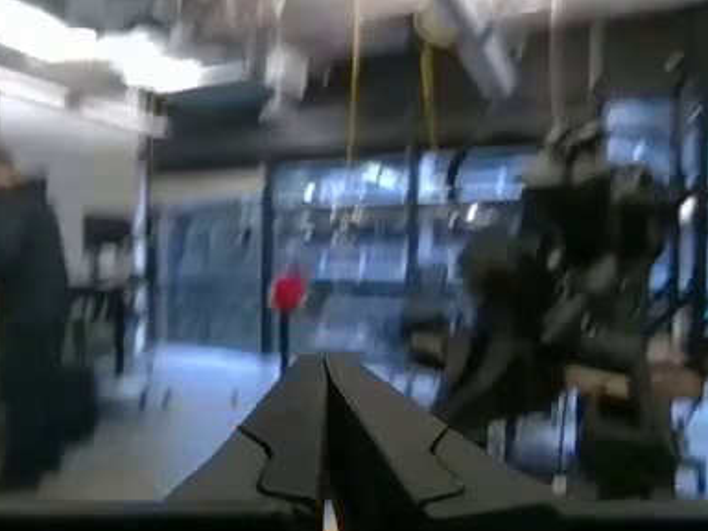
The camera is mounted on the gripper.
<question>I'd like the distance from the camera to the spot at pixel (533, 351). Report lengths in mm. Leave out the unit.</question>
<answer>392</answer>
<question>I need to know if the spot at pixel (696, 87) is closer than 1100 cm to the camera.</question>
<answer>Yes.</answer>
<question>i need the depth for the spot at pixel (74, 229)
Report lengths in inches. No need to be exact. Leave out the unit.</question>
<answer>184</answer>
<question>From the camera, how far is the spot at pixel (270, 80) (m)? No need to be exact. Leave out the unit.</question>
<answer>4.88</answer>
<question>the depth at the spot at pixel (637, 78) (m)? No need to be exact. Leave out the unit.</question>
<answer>4.45</answer>
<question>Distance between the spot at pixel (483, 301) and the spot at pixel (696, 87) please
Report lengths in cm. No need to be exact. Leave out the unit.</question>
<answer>463</answer>
